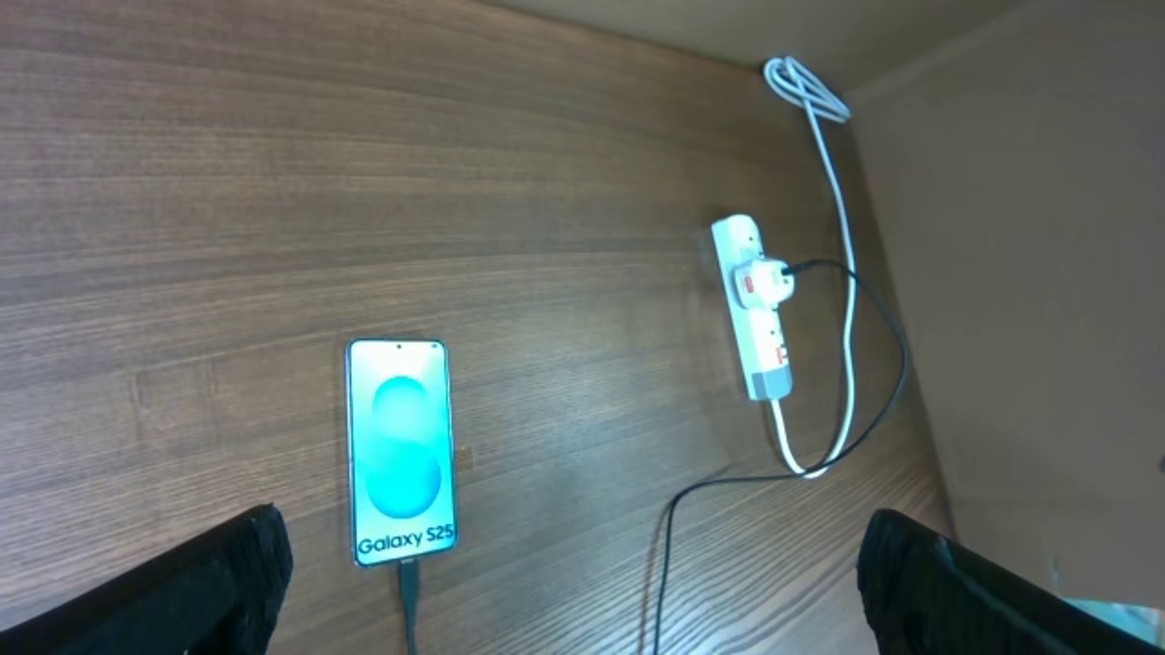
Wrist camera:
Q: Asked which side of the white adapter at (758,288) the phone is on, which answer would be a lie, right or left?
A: Right
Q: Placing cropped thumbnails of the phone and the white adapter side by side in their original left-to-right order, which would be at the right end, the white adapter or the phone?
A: The white adapter
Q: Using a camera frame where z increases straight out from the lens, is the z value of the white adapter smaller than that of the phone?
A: No
